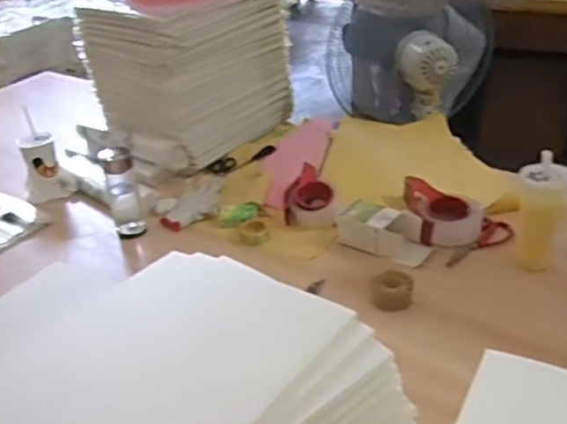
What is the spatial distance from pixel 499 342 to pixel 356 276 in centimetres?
26.9

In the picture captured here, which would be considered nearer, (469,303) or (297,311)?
(297,311)

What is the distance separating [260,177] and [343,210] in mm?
262

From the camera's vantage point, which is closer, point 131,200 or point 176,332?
point 176,332

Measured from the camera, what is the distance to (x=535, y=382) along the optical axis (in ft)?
1.80

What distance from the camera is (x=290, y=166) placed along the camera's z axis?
1.43 metres

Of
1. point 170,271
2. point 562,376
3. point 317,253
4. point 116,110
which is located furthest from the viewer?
point 116,110

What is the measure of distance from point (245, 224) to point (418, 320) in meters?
0.42

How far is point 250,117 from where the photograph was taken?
1599 millimetres

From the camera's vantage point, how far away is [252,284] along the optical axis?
0.82m

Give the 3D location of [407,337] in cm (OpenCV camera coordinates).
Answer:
(19.5, 20.1, 101.2)

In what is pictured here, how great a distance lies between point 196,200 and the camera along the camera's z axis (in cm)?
136.9

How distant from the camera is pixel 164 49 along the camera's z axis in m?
1.33

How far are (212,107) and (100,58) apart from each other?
278 millimetres

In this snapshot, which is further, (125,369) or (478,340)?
(478,340)

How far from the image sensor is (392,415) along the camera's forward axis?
698 mm

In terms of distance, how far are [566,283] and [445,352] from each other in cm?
26.8

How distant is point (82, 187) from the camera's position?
57.44 inches

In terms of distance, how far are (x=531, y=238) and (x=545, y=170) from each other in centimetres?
12.9

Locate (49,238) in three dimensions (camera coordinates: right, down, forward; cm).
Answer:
(-50.6, 5.6, 133.1)

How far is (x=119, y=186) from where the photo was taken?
1.32 metres

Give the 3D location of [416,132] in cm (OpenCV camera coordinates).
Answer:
(31.3, -18.7, 153.9)

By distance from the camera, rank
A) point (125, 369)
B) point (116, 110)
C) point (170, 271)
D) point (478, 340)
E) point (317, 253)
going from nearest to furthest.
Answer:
point (125, 369)
point (170, 271)
point (478, 340)
point (317, 253)
point (116, 110)
